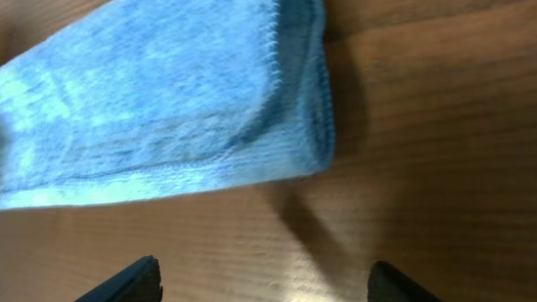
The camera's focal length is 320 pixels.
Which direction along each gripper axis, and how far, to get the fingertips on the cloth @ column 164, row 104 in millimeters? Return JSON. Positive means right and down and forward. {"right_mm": -42, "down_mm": -40, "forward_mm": 60}
